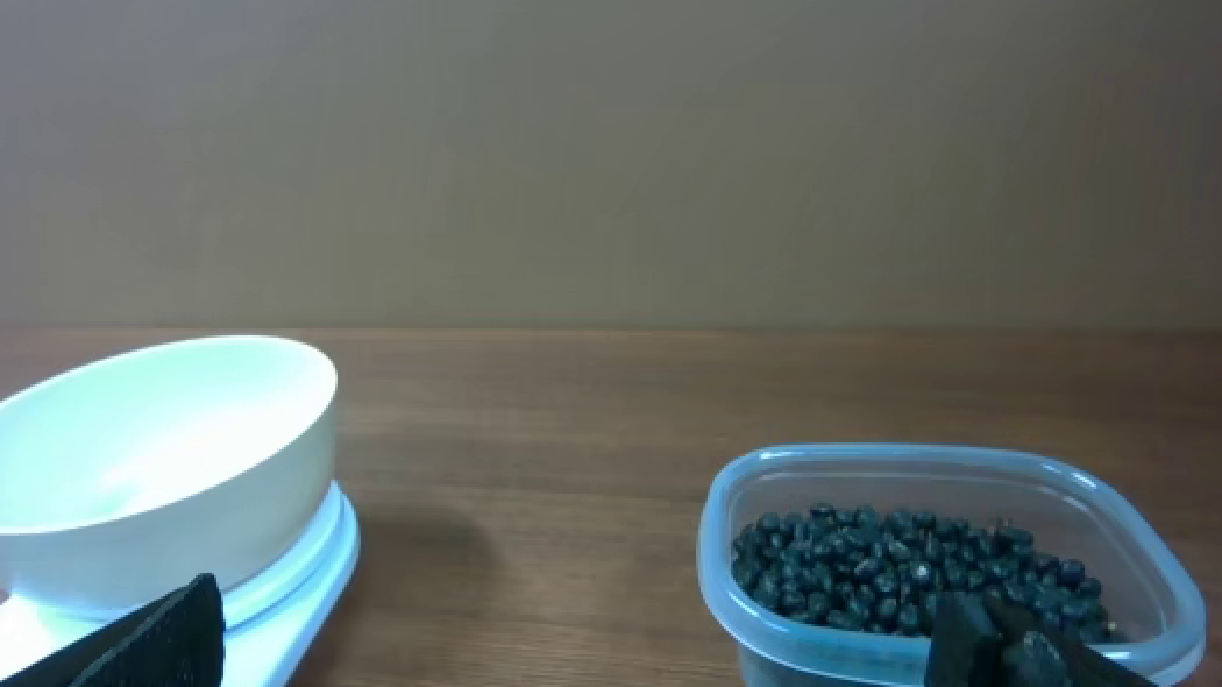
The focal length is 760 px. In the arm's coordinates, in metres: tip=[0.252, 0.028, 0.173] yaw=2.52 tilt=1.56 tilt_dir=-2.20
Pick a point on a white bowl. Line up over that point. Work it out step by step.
White bowl: at (138, 478)
Where the gripper would land: below the picture
Offset right in the picture ≈ -0.246 m
Offset up in the picture ≈ 0.256 m
Picture right, in the arm's axes = (cos(yaw), sin(yaw)) = (cos(2.52), sin(2.52)) = (-0.813, 0.582)
Picture up, in the arm's axes = (-sin(yaw), cos(yaw)) = (-0.582, -0.813)
Move = offset right × picture right + offset up × picture up = -0.246 × (-0.813, 0.582) + 0.256 × (-0.582, -0.813) = (0.051, -0.351) m
Goal = tip + move = (0.252, 0.028) + (0.051, -0.351) = (0.303, -0.323) m
Distance to move = √(0.051² + (-0.351)²) = 0.355 m
Lined up already (within 0.02 m)? 0.355 ≥ 0.02, so no
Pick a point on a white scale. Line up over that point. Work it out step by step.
White scale: at (278, 606)
Where the gripper would land: below the picture
Offset right in the picture ≈ -0.147 m
Offset up in the picture ≈ 0.180 m
Picture right, in the arm's axes = (cos(yaw), sin(yaw)) = (cos(2.52), sin(2.52)) = (-0.813, 0.582)
Picture up, in the arm's axes = (-sin(yaw), cos(yaw)) = (-0.582, -0.813)
Move = offset right × picture right + offset up × picture up = -0.147 × (-0.813, 0.582) + 0.180 × (-0.582, -0.813) = (0.015, -0.232) m
Goal = tip + move = (0.252, 0.028) + (0.015, -0.232) = (0.267, -0.204) m
Distance to move = √(0.015² + (-0.232)²) = 0.232 m
Lined up already (within 0.02 m)? 0.232 ≥ 0.02, so no
